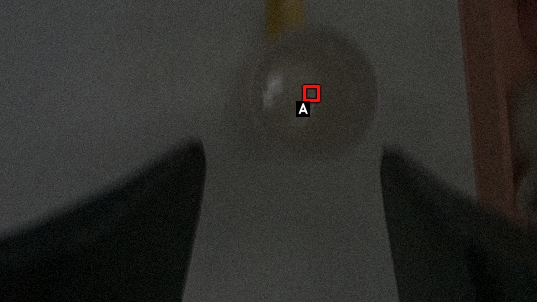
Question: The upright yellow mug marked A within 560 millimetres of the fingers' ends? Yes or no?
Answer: Yes.

